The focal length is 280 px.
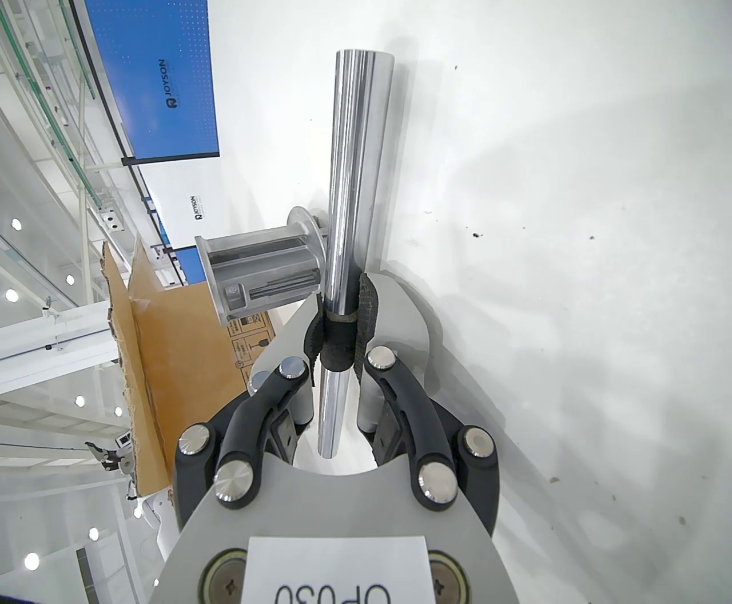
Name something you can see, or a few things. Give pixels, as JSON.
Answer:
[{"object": "rod", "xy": [357, 172]}]

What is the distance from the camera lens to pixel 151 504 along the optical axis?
610mm

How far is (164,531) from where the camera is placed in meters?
0.580
